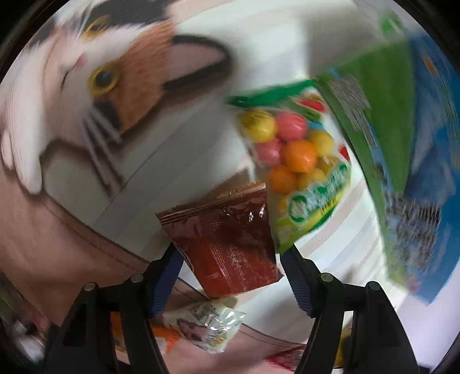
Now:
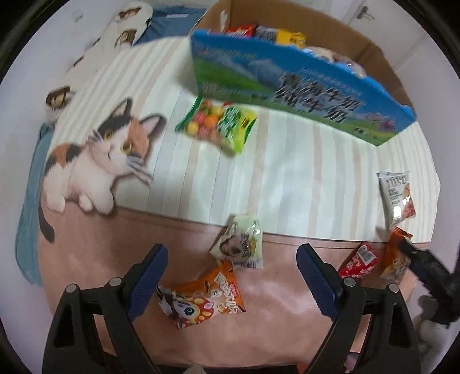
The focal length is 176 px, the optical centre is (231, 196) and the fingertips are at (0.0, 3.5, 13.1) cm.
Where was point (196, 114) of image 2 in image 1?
[288, 108]
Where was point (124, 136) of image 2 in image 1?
[116, 50]
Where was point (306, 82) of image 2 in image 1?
[429, 230]
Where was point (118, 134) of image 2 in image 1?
[109, 37]
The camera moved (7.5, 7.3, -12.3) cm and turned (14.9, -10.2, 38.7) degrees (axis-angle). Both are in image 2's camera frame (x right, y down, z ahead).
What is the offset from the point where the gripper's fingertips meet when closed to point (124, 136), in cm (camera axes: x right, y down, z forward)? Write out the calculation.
In image 1: (116, 50)
Lens distortion: too large to triangulate
Estimated depth ≈ 20.3 cm
Right of the camera ≈ -15.1 cm
Down from the camera ≈ -8.4 cm
Offset = (right, down, depth) − fingertips = (-15.1, -8.4, 20.3) − (0.0, 3.5, 13.1) = (-15.1, -11.9, 7.2) cm
Between the fingers? no
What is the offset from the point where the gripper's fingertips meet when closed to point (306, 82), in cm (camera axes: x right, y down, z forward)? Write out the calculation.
In image 1: (429, 230)
Lens distortion: too large to triangulate
Estimated depth ≈ 16.6 cm
Right of the camera ≈ 9.0 cm
Down from the camera ≈ -13.7 cm
Offset = (right, down, depth) − fingertips = (9.0, -13.7, 16.6) − (0.0, 3.5, 13.1) = (9.0, -17.2, 3.5) cm
Between the fingers? no
